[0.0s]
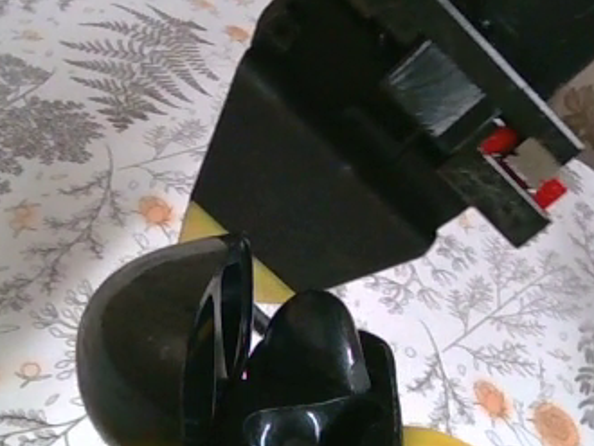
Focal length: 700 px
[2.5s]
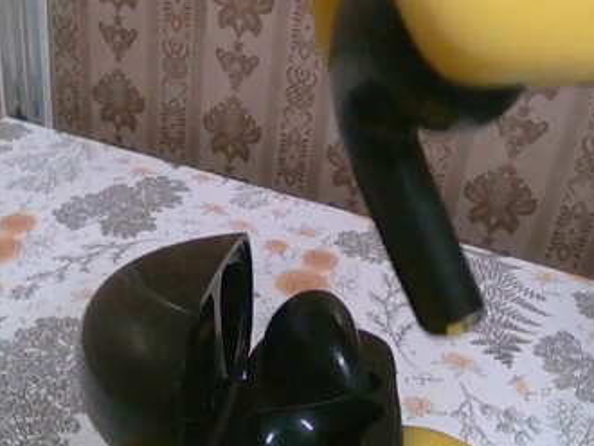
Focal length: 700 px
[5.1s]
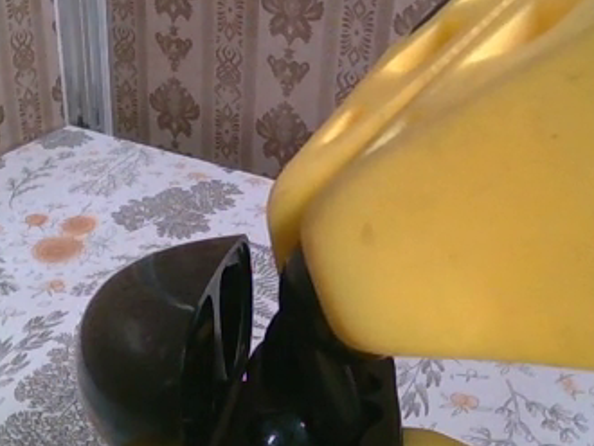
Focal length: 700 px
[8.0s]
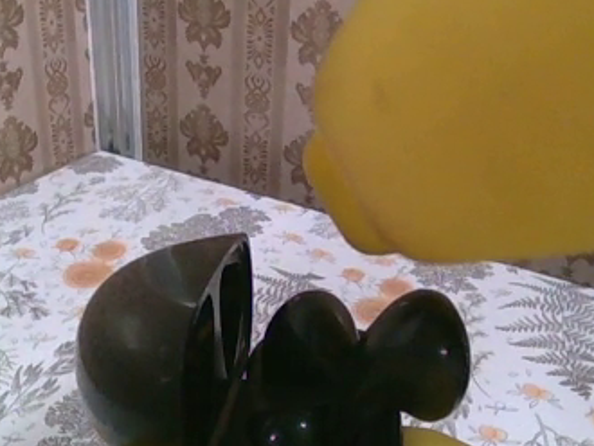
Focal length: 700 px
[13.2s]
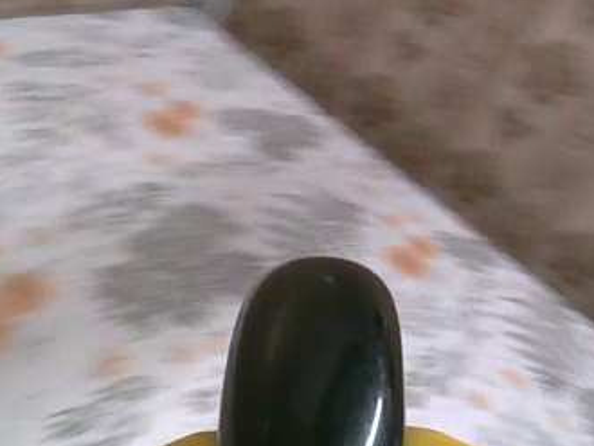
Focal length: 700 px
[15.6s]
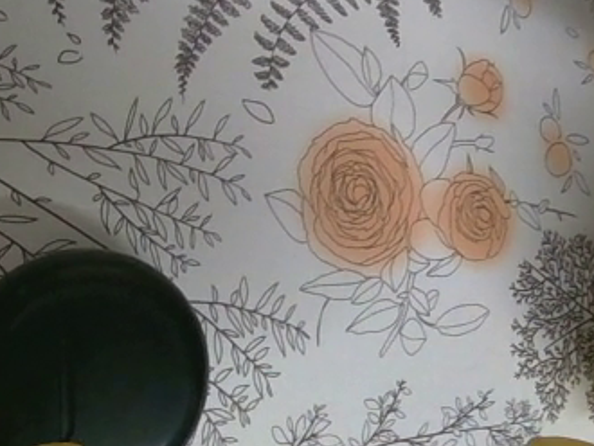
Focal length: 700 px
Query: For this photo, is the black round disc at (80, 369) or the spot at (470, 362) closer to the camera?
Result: the black round disc at (80, 369)
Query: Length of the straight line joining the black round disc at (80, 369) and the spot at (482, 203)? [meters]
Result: 0.130 m
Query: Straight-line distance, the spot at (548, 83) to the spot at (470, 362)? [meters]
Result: 0.096 m
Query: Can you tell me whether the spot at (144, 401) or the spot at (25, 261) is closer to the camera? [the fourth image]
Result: the spot at (144, 401)
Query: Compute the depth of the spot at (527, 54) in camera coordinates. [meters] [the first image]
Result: 0.143 m
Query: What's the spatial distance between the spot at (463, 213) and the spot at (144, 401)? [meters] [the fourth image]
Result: 0.036 m
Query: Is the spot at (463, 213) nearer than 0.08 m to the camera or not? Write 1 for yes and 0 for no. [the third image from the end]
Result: 1
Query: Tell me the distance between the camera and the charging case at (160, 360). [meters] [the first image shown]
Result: 0.067 m
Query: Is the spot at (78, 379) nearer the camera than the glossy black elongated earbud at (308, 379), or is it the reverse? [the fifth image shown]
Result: the glossy black elongated earbud at (308, 379)
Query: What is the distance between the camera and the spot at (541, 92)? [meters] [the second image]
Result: 0.609 m
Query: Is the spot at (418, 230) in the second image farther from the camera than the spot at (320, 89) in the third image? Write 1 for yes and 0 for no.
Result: 0
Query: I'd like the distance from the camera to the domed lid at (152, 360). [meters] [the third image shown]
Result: 0.071 m
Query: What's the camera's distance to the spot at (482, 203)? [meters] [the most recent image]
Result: 0.210 m
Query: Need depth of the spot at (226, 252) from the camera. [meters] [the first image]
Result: 0.088 m
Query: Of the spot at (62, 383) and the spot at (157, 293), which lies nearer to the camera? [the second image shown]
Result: the spot at (157, 293)
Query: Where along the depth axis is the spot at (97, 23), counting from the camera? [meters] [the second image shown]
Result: 0.749 m
